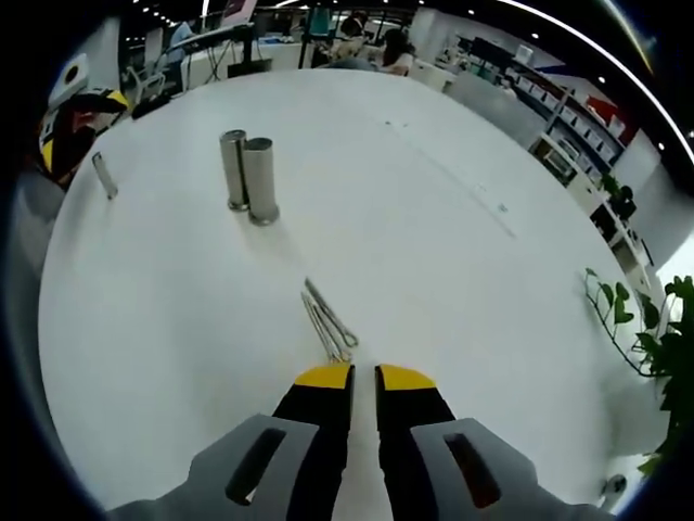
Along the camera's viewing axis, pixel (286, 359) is 4.7 in out.
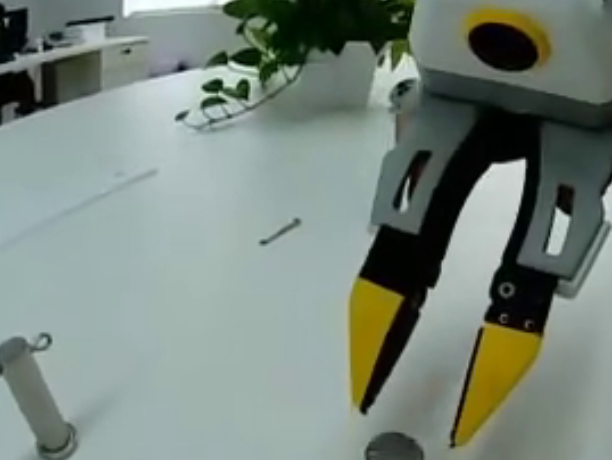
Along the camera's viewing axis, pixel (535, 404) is 9.1 in out.
